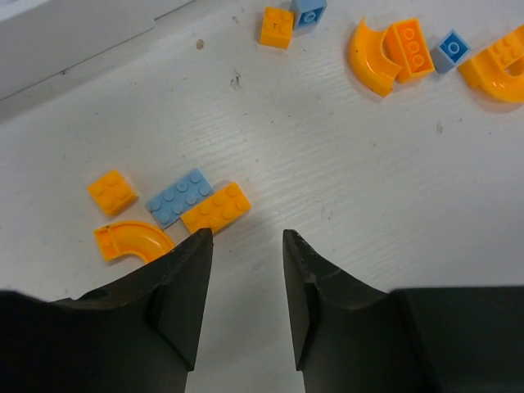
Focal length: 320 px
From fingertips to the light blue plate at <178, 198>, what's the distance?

1.7 inches.

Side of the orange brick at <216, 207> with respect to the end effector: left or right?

Should be left.

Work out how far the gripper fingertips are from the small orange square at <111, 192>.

2.7 inches.

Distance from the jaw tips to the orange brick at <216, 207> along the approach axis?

The orange brick at <216, 207> is 0.6 inches ahead.

